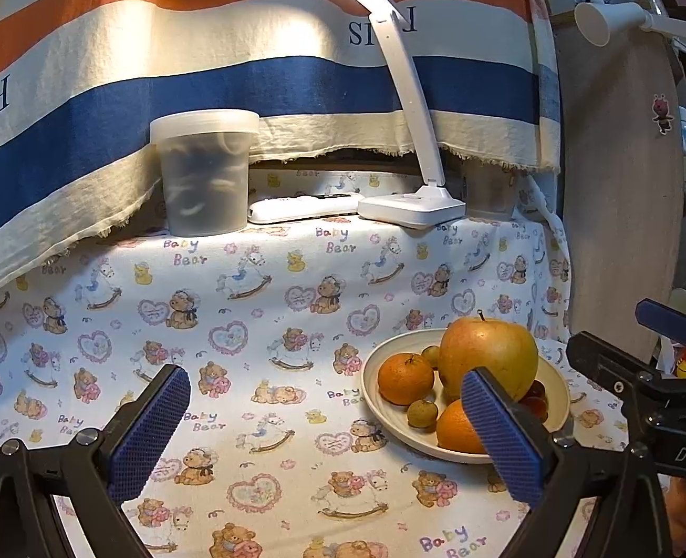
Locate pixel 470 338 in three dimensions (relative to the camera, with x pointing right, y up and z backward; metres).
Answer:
(0.097, -0.045, -0.229)

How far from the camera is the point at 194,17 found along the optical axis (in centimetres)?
22.8

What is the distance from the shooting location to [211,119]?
221 millimetres

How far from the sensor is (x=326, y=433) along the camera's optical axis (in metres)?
0.236

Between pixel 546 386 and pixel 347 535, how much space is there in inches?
8.96

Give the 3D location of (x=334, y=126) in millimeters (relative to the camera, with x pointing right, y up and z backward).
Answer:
(-8, 177, -346)

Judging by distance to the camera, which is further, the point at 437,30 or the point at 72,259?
the point at 437,30

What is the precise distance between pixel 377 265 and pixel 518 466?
0.830ft

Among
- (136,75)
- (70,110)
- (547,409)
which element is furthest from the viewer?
(547,409)

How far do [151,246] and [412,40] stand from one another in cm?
33.8

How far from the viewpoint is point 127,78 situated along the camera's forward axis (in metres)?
0.177

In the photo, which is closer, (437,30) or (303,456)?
(303,456)

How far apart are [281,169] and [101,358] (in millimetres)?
292

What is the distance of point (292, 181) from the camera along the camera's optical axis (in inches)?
14.81

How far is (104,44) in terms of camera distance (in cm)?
14.5

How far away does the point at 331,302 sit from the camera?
11.98 inches

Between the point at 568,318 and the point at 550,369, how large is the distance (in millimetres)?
198

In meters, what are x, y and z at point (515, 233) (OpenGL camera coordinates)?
(0.227, 0.058, -0.379)

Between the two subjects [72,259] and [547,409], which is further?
[547,409]

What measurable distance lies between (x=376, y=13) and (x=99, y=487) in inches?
14.36

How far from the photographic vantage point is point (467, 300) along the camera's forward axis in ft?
1.213

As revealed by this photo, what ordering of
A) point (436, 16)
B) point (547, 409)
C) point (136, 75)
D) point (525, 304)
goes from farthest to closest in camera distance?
1. point (525, 304)
2. point (436, 16)
3. point (547, 409)
4. point (136, 75)

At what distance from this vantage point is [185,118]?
0.213m
